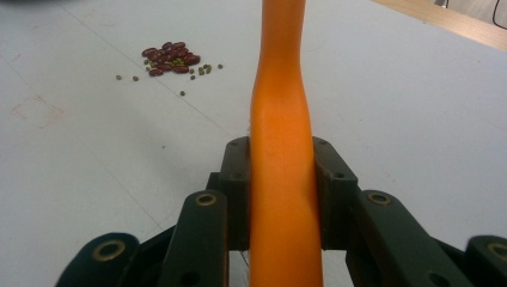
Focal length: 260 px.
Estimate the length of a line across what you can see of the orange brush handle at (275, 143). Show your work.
Real size: about 2.2 cm
Edges: (250, 143), (311, 143)
Size in pixels = 311 - 250 = 61 px
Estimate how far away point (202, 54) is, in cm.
29.1
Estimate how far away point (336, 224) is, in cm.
7.7
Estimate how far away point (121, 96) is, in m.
0.25
